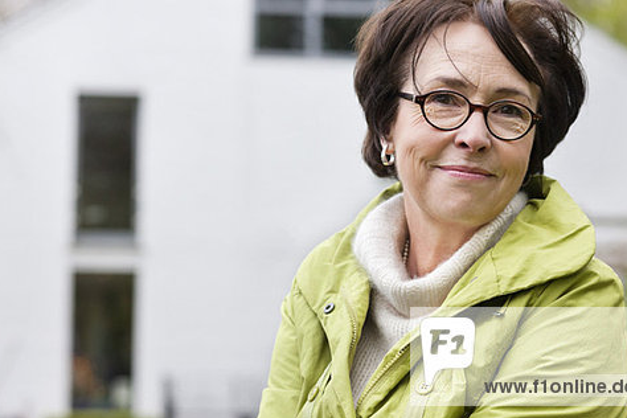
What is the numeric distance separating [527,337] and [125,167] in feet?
54.4

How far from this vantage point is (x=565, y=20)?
1791 millimetres

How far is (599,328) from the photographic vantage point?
1.57 metres

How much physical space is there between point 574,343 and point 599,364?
1.8 inches

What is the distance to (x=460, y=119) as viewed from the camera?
1.74 m

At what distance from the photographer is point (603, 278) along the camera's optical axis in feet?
5.25

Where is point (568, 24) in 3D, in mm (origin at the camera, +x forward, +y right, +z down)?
(1797, 412, -298)

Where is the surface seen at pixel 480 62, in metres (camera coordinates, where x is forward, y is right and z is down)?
(1.72, 0.26, -0.23)

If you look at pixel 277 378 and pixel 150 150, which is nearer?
pixel 277 378

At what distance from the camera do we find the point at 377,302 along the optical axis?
186cm

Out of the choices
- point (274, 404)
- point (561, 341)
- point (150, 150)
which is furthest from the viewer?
point (150, 150)

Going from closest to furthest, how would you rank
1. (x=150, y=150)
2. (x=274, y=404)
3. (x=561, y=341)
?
(x=561, y=341)
(x=274, y=404)
(x=150, y=150)

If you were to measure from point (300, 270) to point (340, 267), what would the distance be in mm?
82

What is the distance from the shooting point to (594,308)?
1582 mm

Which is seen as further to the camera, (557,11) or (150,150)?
(150,150)

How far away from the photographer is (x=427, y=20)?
1785 millimetres

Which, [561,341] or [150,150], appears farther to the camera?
[150,150]

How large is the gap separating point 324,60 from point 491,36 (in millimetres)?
14282

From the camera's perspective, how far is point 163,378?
621 inches

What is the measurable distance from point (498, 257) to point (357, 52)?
1.62 feet

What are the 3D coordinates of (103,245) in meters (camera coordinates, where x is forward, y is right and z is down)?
(16.22, -3.04, 0.53)

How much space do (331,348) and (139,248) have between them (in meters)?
14.4

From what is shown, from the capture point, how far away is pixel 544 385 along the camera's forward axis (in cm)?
156
